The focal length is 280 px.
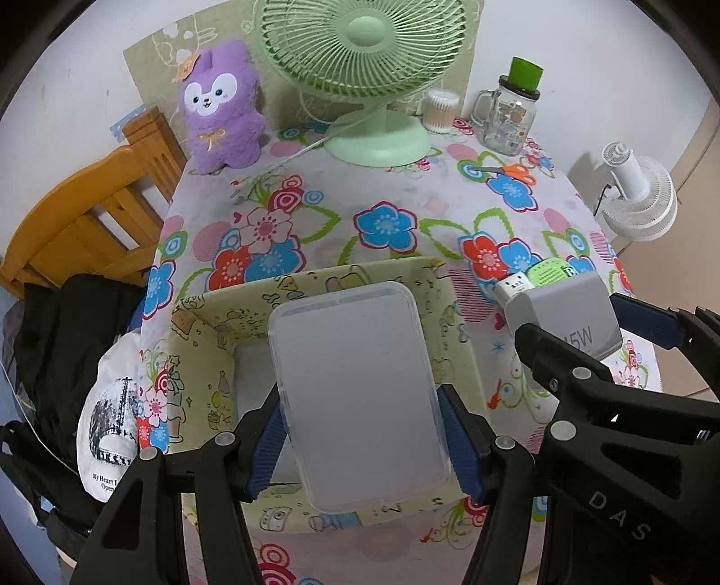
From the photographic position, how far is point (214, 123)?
0.29 m

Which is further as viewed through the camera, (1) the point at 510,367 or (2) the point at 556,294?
(1) the point at 510,367

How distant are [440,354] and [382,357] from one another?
0.328ft

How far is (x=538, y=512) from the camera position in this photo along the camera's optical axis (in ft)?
0.60

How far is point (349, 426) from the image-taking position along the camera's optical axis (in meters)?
0.09

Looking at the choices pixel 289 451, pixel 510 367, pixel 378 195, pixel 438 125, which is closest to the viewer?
pixel 289 451

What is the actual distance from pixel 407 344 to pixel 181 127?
0.56 metres

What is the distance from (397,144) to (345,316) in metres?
0.37

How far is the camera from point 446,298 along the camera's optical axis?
0.566ft

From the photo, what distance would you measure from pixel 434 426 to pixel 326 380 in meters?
0.04

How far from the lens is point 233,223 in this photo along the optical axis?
1.057 ft

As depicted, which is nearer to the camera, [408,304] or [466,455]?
[466,455]

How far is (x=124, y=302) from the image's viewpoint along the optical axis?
1.878 ft

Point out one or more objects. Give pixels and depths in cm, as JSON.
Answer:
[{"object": "open yellow printed box", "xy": [202, 324], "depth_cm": 18.8}, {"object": "green perforated gadget", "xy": [546, 272], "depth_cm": 28.1}, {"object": "grey charger", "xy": [567, 310], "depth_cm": 10.1}, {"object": "frosted plastic case", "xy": [357, 396], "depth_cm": 9.3}, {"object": "floral tablecloth", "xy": [396, 189], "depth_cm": 34.0}]

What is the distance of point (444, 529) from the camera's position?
0.618 feet

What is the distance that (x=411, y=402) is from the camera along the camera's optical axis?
0.09 meters

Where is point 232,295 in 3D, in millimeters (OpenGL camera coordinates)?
(-89, 13, -173)

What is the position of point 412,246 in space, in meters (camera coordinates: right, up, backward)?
(0.056, 0.077, -0.302)
